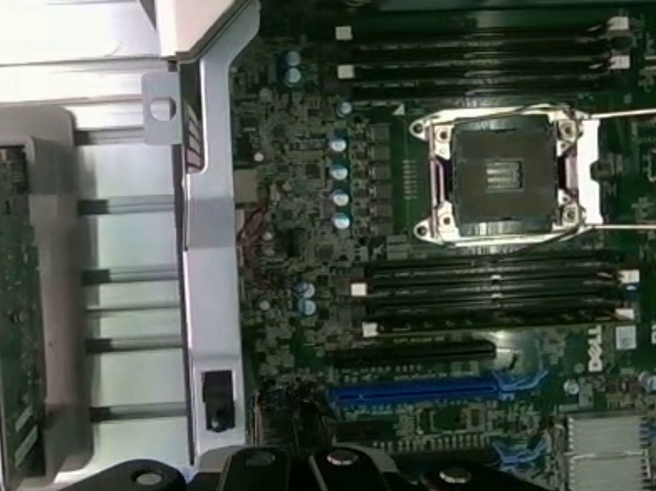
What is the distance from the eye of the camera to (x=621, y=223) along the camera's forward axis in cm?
38.1

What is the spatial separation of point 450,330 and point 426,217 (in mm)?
64

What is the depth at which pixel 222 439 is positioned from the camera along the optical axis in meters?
0.214

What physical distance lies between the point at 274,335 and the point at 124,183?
0.120 metres

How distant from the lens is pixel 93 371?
1.215ft

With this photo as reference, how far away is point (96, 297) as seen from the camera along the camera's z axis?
0.367m

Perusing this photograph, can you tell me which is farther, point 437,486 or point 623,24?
point 623,24

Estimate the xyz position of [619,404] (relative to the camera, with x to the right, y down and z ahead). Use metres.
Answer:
(0.162, 0.089, 0.392)

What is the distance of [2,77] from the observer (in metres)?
0.349

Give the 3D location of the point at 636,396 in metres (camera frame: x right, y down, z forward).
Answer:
(0.172, 0.084, 0.393)

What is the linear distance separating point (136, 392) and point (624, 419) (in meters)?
0.273

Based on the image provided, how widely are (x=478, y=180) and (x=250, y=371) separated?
16.1 cm

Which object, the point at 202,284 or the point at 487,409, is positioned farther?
the point at 487,409

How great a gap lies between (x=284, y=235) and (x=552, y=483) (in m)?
0.206

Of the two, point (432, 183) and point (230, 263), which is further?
point (432, 183)

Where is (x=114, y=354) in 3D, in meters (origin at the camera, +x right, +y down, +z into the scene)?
(-0.122, 0.062, 0.371)

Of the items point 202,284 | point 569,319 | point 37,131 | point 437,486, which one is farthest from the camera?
point 569,319

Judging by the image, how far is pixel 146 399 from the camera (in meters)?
0.376

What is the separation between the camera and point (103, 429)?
1.226ft

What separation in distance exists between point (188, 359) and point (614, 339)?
270 mm

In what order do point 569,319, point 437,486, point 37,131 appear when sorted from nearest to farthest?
point 437,486
point 37,131
point 569,319

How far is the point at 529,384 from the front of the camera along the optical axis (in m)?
0.370

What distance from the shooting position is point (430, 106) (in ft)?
1.188
